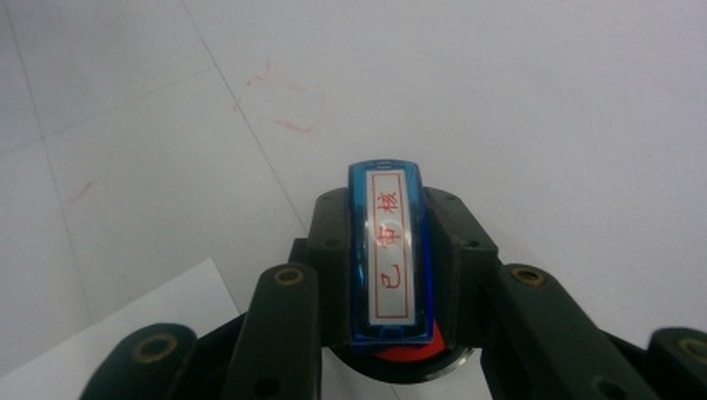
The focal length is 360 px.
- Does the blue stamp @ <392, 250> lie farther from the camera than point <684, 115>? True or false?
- false
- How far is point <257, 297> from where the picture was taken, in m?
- 0.06 m from the camera.
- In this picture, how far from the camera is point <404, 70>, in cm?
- The camera is 19 cm from point <404, 70>.
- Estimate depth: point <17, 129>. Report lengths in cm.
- Looks like 18 cm.
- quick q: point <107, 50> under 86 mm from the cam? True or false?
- false
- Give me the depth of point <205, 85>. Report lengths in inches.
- The depth is 7 in.
